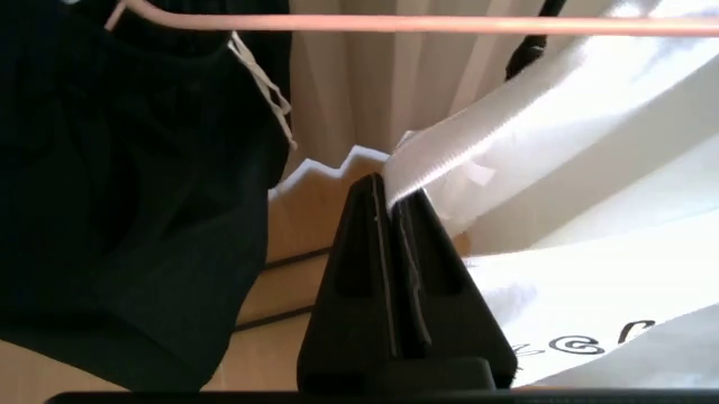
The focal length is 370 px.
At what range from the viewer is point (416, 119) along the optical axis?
1.14 meters

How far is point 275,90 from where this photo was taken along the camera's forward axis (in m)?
0.40

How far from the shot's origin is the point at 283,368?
3.395 ft

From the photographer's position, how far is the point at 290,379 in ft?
3.37

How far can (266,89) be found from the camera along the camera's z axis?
38.9 cm
